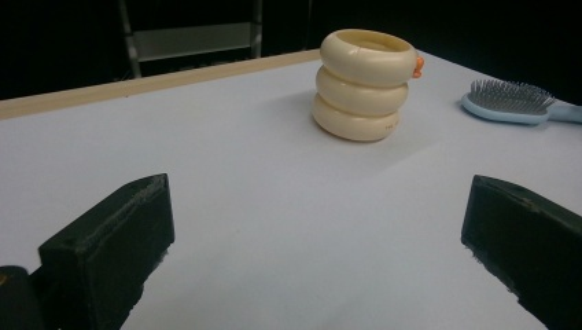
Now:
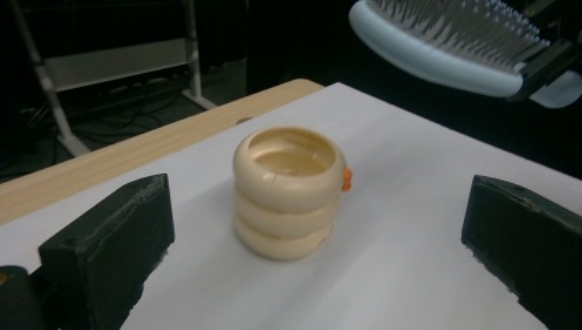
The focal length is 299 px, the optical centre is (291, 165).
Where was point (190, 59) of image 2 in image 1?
[253, 42]
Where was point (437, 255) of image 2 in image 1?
[495, 161]
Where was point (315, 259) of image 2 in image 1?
[380, 147]
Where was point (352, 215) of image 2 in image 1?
[414, 126]
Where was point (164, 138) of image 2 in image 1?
[246, 67]
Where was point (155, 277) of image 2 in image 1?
[248, 138]
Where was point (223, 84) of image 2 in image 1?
hidden
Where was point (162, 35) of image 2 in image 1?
[231, 17]
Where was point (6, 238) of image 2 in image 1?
[138, 104]
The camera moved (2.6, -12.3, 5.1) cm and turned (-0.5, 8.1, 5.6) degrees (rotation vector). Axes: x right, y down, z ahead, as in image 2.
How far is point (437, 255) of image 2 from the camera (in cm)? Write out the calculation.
Match in image 1: (495, 161)
Lens distortion: small
Without the rotation = (495, 161) rotated by (0.5, -8.1, -5.6) degrees = (437, 142)
Shift in y = 142 − 255 = -113 px
Pixels from centre = 142 − 165 = -23 px
Depth = (focal length × move down − pixels from centre × move ahead) / shift = (299 × (-12.3) − (-23) × 5.1) / (-113) = (-3677.7 − (-117.3)) / (-113) = -3560.4 / (-113) = 31.5 cm
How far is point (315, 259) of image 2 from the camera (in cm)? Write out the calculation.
Match in image 1: (380, 147)
Lens distortion: small
Without the rotation = (380, 147) rotated by (0.5, -8.1, -5.6) degrees = (333, 139)
Shift in y = 139 − 259 = -120 px
Pixels from centre = 139 − 165 = -26 px
Depth = (focal length × move down − pixels from centre × move ahead) / shift = (299 × (-12.3) − (-26) × 5.1) / (-120) = (-3677.7 − (-132.6)) / (-120) = -3545.1 / (-120) = 29.5 cm
